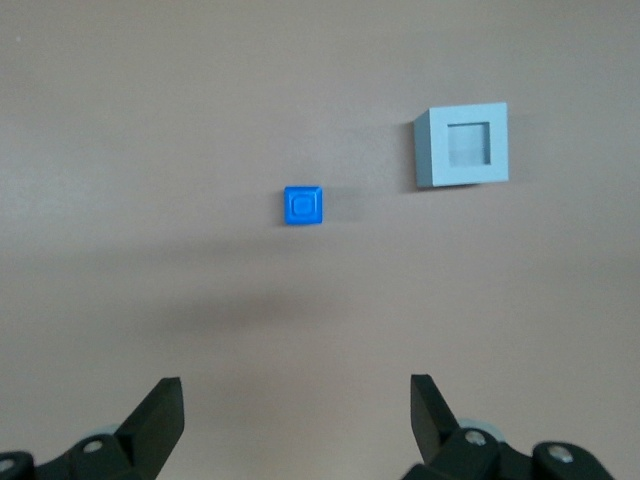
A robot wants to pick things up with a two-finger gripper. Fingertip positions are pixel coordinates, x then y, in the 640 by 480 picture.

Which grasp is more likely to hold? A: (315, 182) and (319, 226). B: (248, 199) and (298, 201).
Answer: A

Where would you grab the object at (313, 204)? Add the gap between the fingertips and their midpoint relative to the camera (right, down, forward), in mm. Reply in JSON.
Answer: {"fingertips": [[278, 205], [329, 204]], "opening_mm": 64, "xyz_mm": [-26, -45, 491]}

